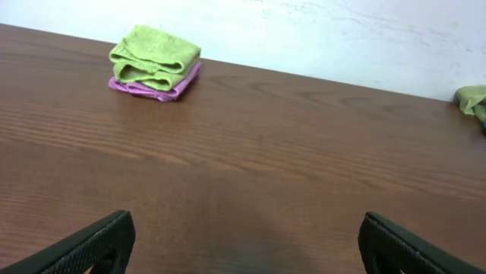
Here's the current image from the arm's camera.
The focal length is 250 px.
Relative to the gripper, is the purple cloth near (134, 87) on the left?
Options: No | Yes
Yes
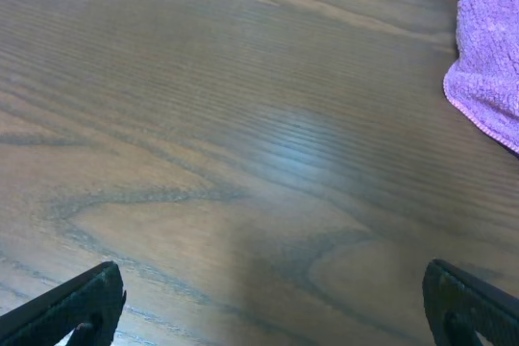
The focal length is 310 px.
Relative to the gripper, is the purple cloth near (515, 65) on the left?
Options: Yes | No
No
